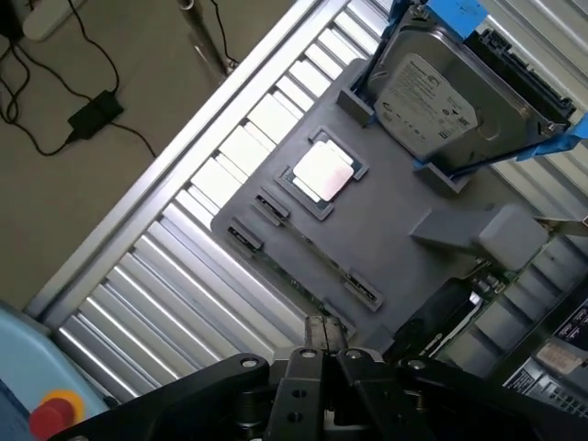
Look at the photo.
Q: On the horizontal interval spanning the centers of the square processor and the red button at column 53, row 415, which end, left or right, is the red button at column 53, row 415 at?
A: left
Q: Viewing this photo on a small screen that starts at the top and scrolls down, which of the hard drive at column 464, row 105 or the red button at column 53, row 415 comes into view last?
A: the red button
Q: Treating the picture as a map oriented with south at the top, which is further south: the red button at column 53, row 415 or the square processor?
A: the square processor
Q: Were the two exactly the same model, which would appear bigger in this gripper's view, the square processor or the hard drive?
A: the hard drive
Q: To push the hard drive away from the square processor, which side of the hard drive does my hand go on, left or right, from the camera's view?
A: left
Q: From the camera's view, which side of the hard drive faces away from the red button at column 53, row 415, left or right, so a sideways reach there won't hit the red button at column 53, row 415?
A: right
